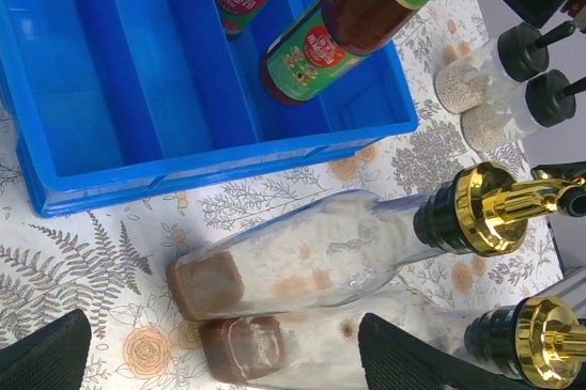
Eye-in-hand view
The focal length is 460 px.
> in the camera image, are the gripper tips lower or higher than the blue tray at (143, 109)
Lower
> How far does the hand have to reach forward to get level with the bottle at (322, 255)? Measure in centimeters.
About 6.5 centimeters
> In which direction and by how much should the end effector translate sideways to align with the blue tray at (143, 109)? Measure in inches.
2.4 inches to the left
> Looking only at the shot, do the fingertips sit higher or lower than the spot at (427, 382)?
Higher
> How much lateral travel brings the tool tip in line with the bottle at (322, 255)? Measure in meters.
0.046 meters to the right
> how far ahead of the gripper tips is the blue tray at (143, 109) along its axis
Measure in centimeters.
About 21.6 centimeters
